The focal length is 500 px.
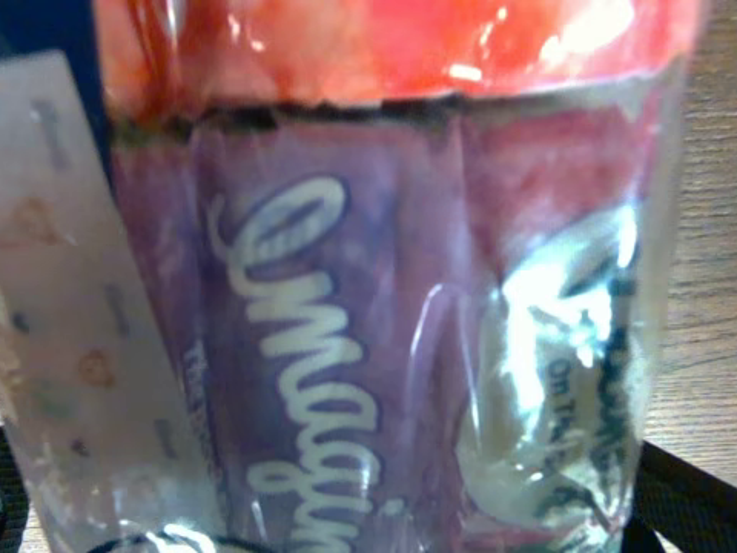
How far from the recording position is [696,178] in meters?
0.11

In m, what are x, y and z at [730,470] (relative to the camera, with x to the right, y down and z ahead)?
(0.104, 0.056, 0.152)

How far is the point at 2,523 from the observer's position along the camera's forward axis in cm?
8.1

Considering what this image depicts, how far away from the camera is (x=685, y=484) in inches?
2.88

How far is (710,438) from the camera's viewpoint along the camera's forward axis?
0.15 m

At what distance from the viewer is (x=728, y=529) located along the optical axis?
67mm

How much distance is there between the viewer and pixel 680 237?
11.8cm

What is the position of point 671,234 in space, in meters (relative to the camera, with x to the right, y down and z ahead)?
(0.067, -0.009, 0.117)

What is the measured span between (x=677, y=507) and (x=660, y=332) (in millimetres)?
63

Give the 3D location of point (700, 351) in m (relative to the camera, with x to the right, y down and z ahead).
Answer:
(0.083, 0.019, 0.132)

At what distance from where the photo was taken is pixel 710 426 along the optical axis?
14.4 cm

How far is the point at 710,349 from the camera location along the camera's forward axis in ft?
0.43

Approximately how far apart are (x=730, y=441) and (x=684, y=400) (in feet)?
0.08

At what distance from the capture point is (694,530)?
0.235ft

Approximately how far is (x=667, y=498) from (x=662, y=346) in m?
0.06
